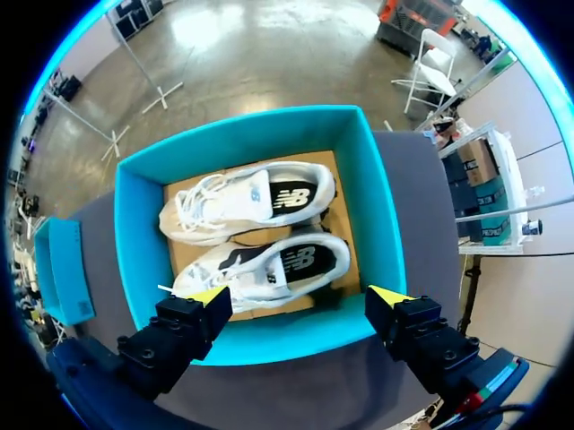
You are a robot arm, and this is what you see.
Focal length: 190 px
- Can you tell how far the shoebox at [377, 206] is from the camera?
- Depth: 9.3 inches.
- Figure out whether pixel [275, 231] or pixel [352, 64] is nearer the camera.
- That's pixel [275, 231].
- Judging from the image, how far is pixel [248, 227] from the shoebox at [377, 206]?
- I'd say 6.6 inches.
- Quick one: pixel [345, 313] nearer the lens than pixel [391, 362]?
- Yes.
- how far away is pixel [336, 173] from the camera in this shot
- Depth: 13.7 inches.
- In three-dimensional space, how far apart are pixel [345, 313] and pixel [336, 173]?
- They're about 9.8 inches apart.
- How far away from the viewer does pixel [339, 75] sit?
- Estimated at 50.4 inches.
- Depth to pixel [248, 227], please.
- It's 9.0 inches away.
